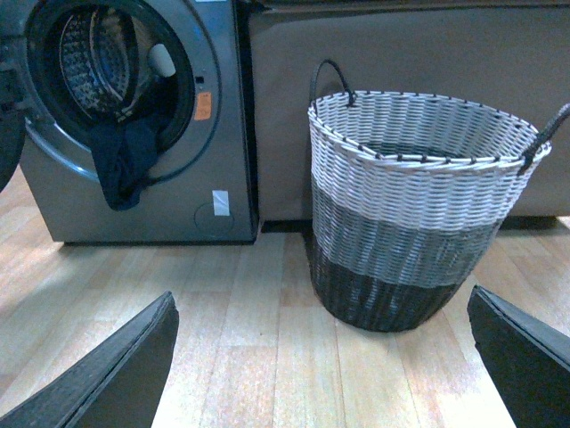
- Of the point at column 492, row 197 and the point at column 253, row 384, which one is farther from the camera?
= point at column 253, row 384
- Distance of the point at column 53, row 344 from the lens (centimetres)? No need to be exact.
= 77
- How much distance separates the camera from the point at column 50, row 103 (centimetres)? No need to be exact.
= 81
- Where along the depth axis is the point at column 28, row 77, counting from the camera (centimetres)? No need to be exact.
= 78
- If you measured straight from the point at column 46, row 47 to the point at column 253, row 384 with a ruler, what would you get (centimetres)? No need to be exact.
= 85
- What is the distance between the camera and the point at column 278, row 368 (centimetres)? No need to be exact.
= 71
